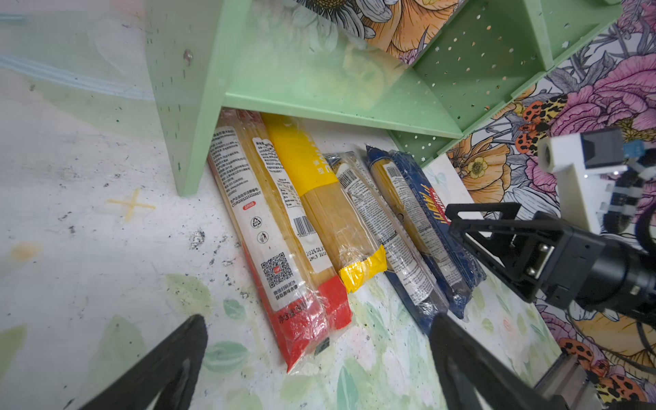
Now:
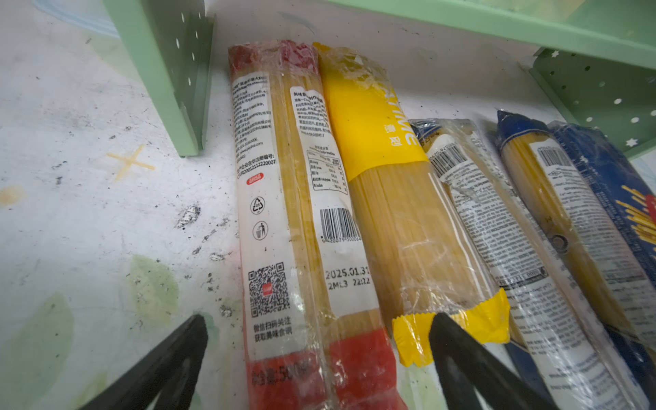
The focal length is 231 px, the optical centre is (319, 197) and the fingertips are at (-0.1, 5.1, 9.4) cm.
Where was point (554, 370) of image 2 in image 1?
[404, 277]
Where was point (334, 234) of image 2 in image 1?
[303, 232]
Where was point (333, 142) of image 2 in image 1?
[287, 175]
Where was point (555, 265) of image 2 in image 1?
[400, 228]
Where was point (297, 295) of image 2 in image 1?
[295, 267]
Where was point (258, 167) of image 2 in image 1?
[249, 197]
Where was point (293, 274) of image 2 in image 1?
[290, 257]
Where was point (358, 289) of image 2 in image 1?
[322, 258]
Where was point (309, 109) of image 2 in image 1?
[269, 153]
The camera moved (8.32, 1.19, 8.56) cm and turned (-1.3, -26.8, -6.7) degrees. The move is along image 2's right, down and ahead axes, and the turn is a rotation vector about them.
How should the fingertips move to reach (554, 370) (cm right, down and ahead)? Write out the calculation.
Same point in image 1: (404, 277)
Lens distortion: small
Without the rotation = (404, 277) rotated by (1.3, 26.8, 6.7) degrees = (549, 319)
Parallax in y = 319 − 370 = -51 px
Pixels from centre = 319 − 197 = 122 px
Depth = (focal length × move down − pixels from centre × move ahead) ÷ parallax = (231 × 1.19 − 122 × 8.56) ÷ (-51) = (274.89 − 1044.32) ÷ (-51) = -769.43 ÷ (-51) = 15.1 cm
Right of the camera ≈ 15.3 cm
Down from the camera ≈ 10.6 cm
From the fingertips = (right, down, depth) − fingertips = (15.3, 10.6, 15.1) − (-0.1, 5.1, 9.4) = (15.4, 5.5, 5.7) cm
Would the fingertips close on that exact spot? no
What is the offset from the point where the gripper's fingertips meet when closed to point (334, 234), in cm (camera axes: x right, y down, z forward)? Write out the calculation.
Same point in image 1: (303, 232)
Lens distortion: small
Without the rotation = (303, 232) rotated by (1.3, 26.8, 6.7) degrees = (412, 234)
Parallax in x = 412 − 334 = 78 px
Pixels from centre = 412 − 319 = 93 px
Depth = (focal length × move right − pixels from centre × move ahead) ÷ parallax = (231 × 8.32 − 93 × 8.56) ÷ 78 = (1921.92 − 796.08) ÷ 78 = 1125.84 ÷ 78 = 14.4 cm
Right of the camera = (x − centre x) × depth ÷ focal length = (334 − 319) × 14.4 ÷ 231 = 0.9 cm
Down from the camera = (y − centre y) × depth ÷ focal length = (234 − 197) × 14.4 ÷ 231 = 2.3 cm
From the fingertips = (right, down, depth) − fingertips = (0.9, 2.3, 14.4) − (-0.1, 5.1, 9.4) = (1.0, -2.8, 5.0) cm
Would the fingertips close on that exact spot? no
